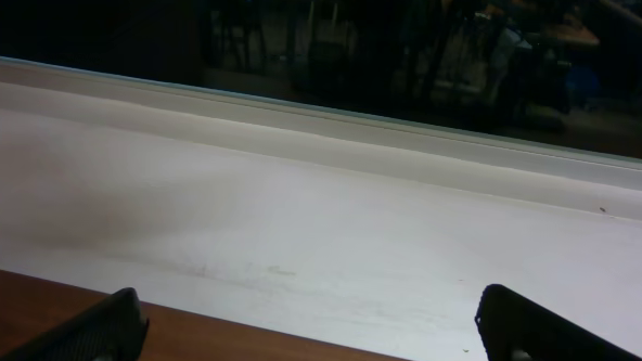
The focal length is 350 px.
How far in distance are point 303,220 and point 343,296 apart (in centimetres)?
15.0

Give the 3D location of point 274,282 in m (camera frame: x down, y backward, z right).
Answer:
(0.140, -0.482, -0.064)

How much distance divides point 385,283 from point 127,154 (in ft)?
1.101

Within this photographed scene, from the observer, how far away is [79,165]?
0.399 meters

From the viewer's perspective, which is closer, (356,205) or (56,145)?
(356,205)

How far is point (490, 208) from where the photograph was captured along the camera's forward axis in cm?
33.4

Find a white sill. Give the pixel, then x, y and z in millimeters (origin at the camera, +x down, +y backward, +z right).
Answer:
[325,119], at (-58, -336, 4)

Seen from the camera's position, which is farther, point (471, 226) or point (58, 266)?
point (58, 266)

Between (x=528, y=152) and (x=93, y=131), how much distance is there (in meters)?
0.429

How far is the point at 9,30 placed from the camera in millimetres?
477

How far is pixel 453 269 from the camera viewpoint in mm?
401

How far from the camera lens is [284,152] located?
1.105ft

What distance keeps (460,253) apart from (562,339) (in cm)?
33.5

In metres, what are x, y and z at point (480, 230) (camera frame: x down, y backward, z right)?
(0.050, -0.354, 0.160)

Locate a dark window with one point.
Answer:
[347,29]

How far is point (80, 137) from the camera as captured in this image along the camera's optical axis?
37.1 cm

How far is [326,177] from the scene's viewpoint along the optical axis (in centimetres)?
34.4

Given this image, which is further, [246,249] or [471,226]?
[246,249]

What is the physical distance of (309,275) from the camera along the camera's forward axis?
458 mm
